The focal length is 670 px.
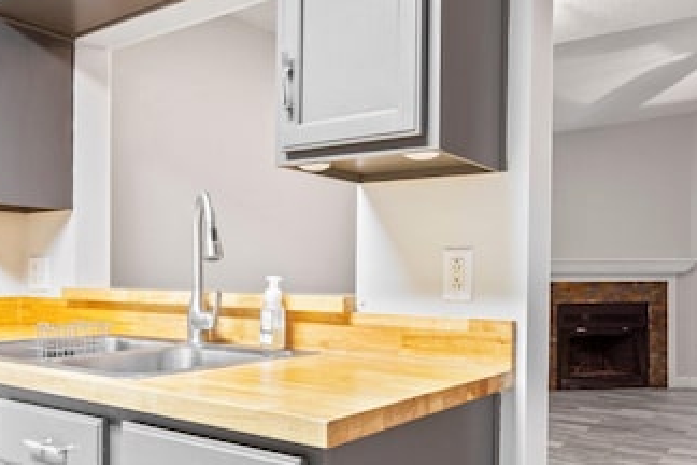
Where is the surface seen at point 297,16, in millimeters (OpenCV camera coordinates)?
(-97, -414, 1337)

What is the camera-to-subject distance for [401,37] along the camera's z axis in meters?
1.20

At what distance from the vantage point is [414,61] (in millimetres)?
1181

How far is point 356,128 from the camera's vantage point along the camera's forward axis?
4.09 ft

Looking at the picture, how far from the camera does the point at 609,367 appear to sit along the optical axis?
268 inches

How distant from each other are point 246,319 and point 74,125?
41.4 inches

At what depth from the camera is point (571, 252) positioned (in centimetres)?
743

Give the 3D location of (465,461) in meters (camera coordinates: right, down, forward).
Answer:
(0.23, 0.44, 1.26)

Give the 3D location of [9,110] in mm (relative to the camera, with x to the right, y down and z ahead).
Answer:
(-1085, -382, 2212)

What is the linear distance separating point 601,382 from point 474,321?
5.90 m

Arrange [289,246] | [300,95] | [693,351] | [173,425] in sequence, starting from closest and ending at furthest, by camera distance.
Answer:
1. [173,425]
2. [300,95]
3. [289,246]
4. [693,351]

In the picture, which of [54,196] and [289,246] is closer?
[54,196]

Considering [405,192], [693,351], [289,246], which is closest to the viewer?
[405,192]

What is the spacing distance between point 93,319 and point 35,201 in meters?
0.44

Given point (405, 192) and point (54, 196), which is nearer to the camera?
point (405, 192)

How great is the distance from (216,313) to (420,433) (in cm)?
93

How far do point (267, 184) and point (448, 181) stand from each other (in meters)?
2.36

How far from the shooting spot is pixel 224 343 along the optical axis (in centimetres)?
189

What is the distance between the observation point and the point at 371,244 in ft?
5.39

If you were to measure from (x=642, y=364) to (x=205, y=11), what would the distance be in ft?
19.9

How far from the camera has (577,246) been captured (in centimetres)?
739

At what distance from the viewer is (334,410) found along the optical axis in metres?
0.95

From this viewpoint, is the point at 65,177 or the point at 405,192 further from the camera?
the point at 65,177
